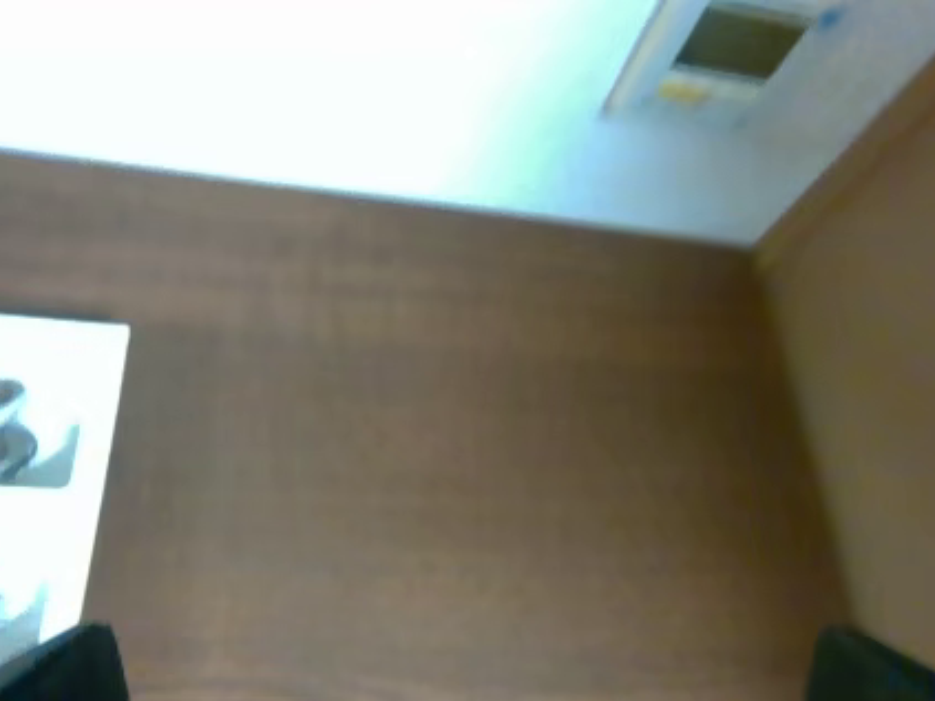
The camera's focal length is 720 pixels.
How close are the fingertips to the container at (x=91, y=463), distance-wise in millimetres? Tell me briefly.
Roughly 421 millimetres.
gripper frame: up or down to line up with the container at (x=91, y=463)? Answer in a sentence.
It's down.
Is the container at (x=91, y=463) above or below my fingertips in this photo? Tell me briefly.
The container at (x=91, y=463) appears above the fingertips in the photo.
